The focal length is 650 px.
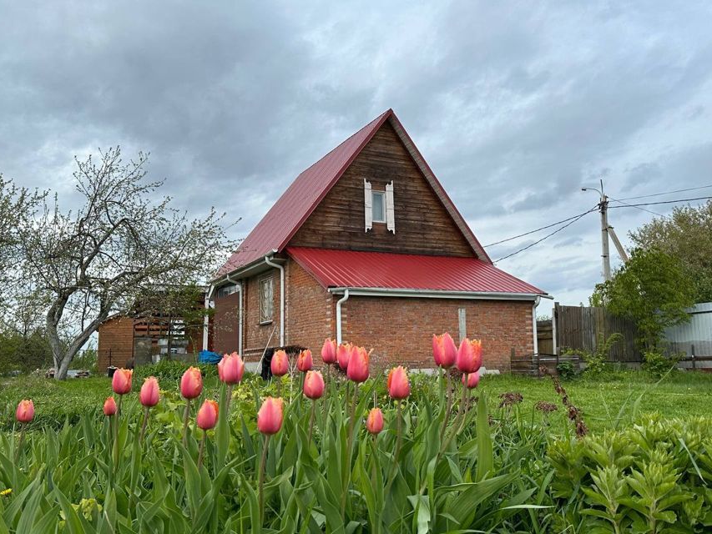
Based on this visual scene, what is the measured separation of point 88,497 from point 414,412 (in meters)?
2.32

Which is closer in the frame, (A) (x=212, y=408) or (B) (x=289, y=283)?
(A) (x=212, y=408)

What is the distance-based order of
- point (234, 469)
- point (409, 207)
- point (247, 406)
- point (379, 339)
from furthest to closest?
point (409, 207)
point (379, 339)
point (247, 406)
point (234, 469)

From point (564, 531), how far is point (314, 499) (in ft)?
3.24

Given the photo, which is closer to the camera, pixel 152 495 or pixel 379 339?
pixel 152 495

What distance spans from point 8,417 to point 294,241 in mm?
11031

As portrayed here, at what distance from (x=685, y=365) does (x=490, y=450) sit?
2097 centimetres

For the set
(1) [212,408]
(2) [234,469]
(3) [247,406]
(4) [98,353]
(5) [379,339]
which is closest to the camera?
(1) [212,408]

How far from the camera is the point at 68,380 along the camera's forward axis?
1697 centimetres

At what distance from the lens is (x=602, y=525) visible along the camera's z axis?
7.60 ft

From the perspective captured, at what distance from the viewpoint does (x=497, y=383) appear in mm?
14486

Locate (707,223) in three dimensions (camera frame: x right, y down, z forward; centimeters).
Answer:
(1744, -218, 3181)

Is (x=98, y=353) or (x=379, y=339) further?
(x=98, y=353)

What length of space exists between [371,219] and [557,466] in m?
16.2

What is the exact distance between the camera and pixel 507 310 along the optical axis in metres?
17.8

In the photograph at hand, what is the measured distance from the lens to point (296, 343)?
17.1m

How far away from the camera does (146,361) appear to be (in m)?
22.7

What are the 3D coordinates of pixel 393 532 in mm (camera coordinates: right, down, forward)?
(117, 825, 2002)

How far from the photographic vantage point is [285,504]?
2.06 m

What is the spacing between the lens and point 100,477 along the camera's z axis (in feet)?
8.23

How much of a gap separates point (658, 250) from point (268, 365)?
1312 cm

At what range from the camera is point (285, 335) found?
17734 millimetres

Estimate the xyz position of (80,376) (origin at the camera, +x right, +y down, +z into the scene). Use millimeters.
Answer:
(-9506, 3789, 22441)
